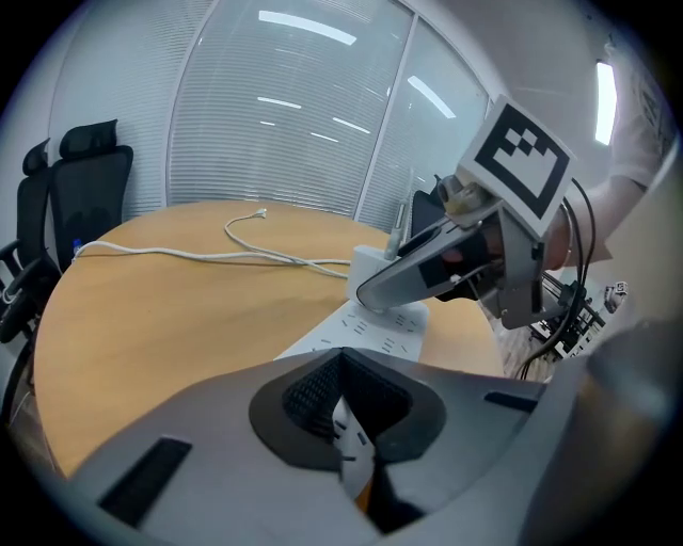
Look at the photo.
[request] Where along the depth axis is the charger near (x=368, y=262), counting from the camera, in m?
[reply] That's 0.152 meters.
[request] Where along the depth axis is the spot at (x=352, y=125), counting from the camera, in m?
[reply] That's 0.684 meters.
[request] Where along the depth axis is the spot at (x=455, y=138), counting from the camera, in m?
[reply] That's 0.902 meters.
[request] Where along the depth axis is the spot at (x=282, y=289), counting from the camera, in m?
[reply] That's 0.201 meters.
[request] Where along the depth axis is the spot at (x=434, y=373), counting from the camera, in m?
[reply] That's 0.061 meters.
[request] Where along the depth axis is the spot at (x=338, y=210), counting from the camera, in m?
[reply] That's 0.934 meters.
